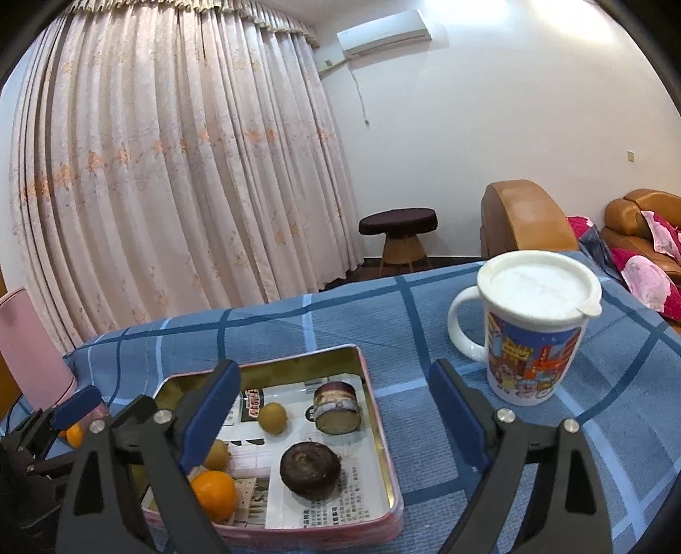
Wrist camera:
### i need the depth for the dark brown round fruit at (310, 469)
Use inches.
5.3 in from the camera.

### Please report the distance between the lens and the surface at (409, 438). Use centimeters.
Estimated at 16.5 cm.

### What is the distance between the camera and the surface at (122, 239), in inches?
It's 32.9 in away.

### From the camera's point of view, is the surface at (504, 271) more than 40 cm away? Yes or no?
No

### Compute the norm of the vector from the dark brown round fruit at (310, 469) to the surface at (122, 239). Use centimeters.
117.9 cm

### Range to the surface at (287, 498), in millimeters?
Close to 134 mm.

